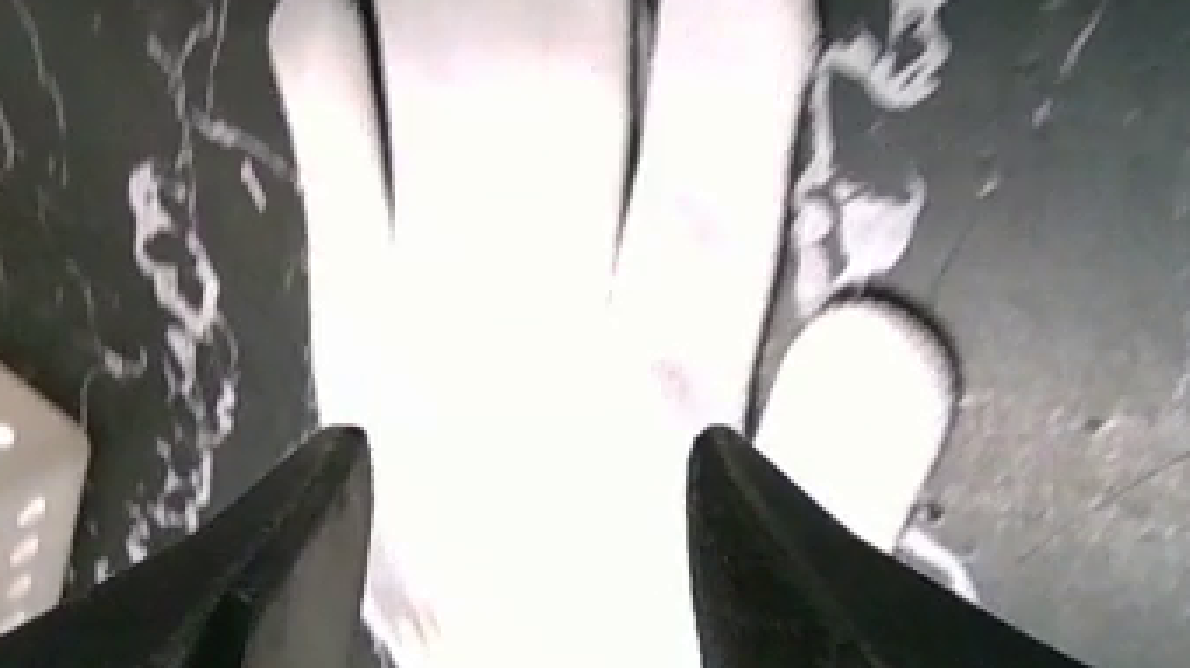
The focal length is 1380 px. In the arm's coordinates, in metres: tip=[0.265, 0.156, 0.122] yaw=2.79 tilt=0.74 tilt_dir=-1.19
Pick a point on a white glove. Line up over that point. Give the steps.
White glove: at (537, 334)
Spot straight below the gripper: (867, 210)
Error right in the image ~ -0.060 m
Error up in the image ~ -0.033 m
Image right, in the arm's axes = (cos(yaw), sin(yaw)) = (cos(2.79), sin(2.79)) = (-0.939, 0.344)
Image up, in the arm's axes = (-sin(yaw), cos(yaw)) = (-0.344, -0.939)
Move = error right * image right + error up * image up = -0.060 * (-0.939, 0.344) + (-0.033) * (-0.344, -0.939) = (0.068, 0.010) m
Goal = tip + move = (0.265, 0.156) + (0.068, 0.010) = (0.333, 0.166) m
Length of the move = sqrt(0.068**2 + 0.010**2) = 0.069 m
Lined up before moving (within 0.02 m)? 0.069 >= 0.02, so no
